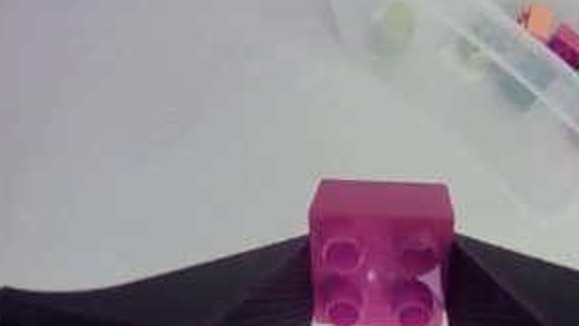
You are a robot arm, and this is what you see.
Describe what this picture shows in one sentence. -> A magenta toy brick is held between dark gripper fingers over a pale surface, with a translucent bin containing a few colourful blocks at the upper right.
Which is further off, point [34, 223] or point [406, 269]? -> point [34, 223]
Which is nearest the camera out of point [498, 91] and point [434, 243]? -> point [434, 243]
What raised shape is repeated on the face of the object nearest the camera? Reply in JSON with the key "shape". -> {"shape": "round studs"}
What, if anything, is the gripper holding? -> A magenta toy brick
